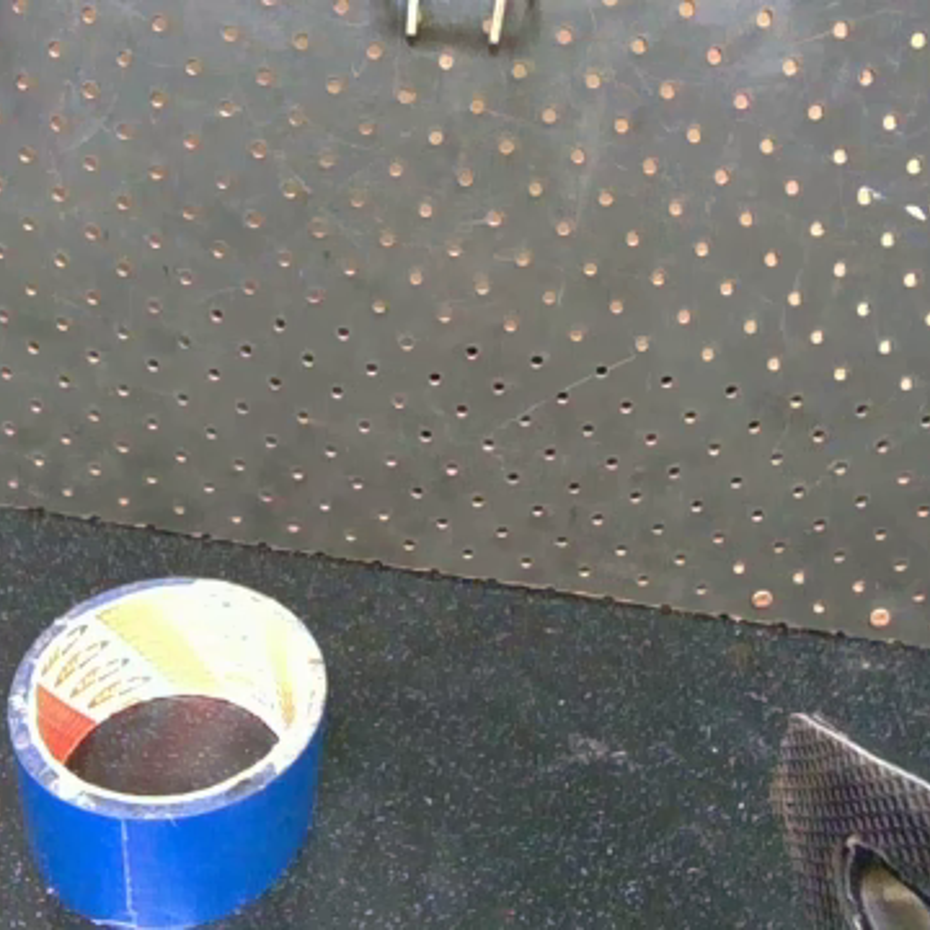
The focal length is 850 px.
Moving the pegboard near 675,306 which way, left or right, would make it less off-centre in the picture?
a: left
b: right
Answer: a
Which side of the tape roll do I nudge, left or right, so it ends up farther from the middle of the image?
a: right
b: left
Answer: a
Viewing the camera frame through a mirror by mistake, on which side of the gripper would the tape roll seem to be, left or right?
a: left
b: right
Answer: b
